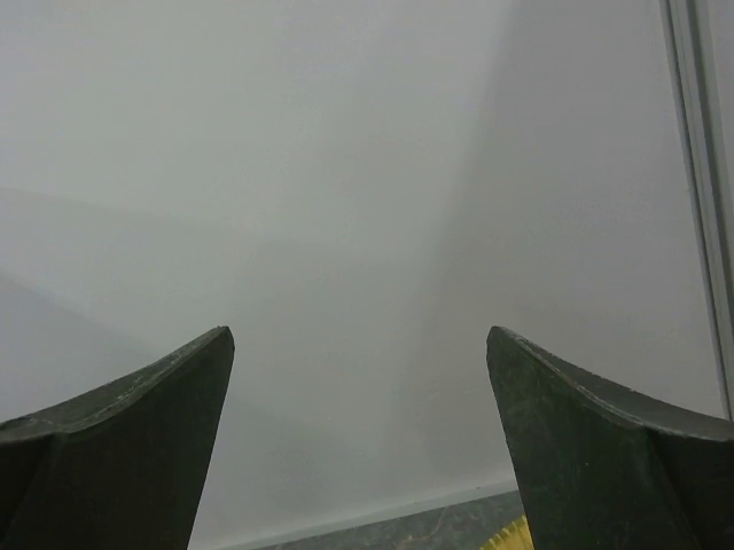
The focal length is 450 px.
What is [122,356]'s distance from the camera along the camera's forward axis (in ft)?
2.34

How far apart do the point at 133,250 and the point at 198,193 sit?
0.451 ft

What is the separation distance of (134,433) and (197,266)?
596mm

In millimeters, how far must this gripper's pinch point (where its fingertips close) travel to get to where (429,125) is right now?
464

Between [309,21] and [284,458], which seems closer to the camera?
[309,21]

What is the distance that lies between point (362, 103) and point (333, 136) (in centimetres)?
5.5

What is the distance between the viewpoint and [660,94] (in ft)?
1.72

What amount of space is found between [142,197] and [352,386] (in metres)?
0.41

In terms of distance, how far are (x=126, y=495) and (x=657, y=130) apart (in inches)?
25.28

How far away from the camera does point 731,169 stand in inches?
19.93

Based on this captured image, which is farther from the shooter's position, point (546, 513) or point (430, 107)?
point (430, 107)

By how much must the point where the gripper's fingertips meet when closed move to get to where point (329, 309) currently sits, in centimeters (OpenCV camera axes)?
(-5.0, 2.9, 50.7)

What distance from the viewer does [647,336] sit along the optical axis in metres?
0.63

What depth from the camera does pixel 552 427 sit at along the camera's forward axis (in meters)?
0.10

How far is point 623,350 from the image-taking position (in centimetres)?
64.4

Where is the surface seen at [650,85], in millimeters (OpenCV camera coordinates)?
(336, -224, 520)

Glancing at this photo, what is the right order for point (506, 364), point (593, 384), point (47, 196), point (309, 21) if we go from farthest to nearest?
1. point (47, 196)
2. point (309, 21)
3. point (506, 364)
4. point (593, 384)

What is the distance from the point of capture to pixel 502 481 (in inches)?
28.61

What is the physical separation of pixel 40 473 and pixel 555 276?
0.63m

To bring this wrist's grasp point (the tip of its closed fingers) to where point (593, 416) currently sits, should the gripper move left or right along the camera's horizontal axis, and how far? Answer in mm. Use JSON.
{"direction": "right", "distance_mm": 43}

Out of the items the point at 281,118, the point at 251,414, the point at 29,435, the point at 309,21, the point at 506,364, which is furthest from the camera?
the point at 251,414

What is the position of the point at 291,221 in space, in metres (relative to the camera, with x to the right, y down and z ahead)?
(-0.100, -0.074, 0.613)

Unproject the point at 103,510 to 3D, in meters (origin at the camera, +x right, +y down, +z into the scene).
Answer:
(-0.045, 0.040, 0.076)

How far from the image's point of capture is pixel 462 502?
718 millimetres

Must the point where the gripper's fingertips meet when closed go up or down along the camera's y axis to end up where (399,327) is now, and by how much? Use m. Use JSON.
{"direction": "down", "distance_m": 0.054}

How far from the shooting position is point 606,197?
570mm
